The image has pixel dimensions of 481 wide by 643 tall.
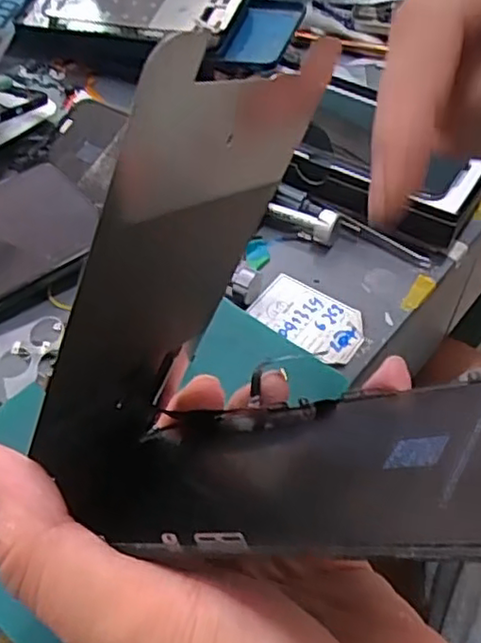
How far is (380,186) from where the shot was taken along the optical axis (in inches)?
6.64

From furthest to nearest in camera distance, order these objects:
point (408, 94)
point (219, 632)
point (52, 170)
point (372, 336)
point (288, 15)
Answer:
point (288, 15)
point (52, 170)
point (372, 336)
point (408, 94)
point (219, 632)

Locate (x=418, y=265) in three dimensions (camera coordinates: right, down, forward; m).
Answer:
(0.100, -0.031, 0.360)

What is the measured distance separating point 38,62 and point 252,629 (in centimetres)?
46.3

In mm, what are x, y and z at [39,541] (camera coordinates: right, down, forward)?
(-45, 49, 143)

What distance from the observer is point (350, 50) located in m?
0.509

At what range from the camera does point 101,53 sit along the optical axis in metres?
0.478

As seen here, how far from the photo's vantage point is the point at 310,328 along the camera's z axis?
1.082ft

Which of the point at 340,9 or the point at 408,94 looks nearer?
the point at 408,94

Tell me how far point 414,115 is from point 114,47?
1.186 ft

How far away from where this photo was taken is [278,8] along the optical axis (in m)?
0.482

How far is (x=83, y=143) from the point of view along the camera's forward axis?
407 millimetres

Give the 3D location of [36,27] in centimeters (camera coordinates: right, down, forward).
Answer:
(-14.7, -21.1, 49.0)

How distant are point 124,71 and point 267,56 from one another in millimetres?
105

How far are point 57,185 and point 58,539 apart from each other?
0.880 feet

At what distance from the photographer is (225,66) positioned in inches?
17.79

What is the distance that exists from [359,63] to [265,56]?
0.330 feet

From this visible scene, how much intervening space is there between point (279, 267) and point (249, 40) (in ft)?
0.651

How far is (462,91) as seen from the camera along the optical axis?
0.600ft

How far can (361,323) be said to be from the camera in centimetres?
33.2

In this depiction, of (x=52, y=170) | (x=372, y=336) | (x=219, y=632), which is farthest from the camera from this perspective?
(x=52, y=170)

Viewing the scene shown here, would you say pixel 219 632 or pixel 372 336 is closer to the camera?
pixel 219 632

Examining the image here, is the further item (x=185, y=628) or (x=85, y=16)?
(x=85, y=16)
